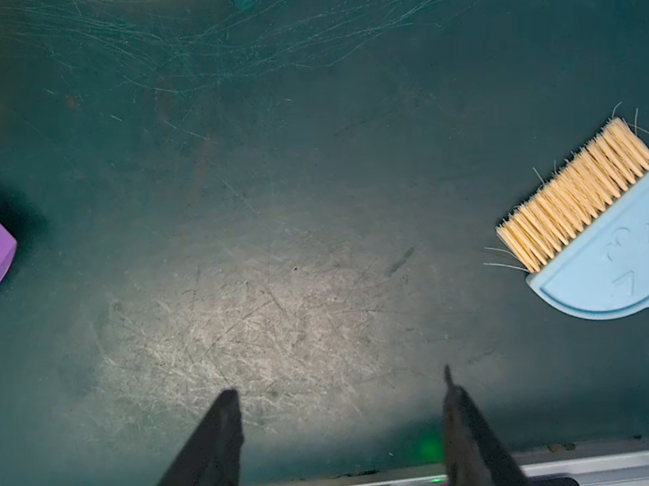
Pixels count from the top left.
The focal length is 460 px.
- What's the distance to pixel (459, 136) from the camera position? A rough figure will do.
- 31 cm
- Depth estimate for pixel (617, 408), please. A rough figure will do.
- 35 cm
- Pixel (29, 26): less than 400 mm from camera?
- yep
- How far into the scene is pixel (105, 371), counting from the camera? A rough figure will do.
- 37 cm
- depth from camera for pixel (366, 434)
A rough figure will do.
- 37 cm
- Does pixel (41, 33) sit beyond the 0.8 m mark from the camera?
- nope
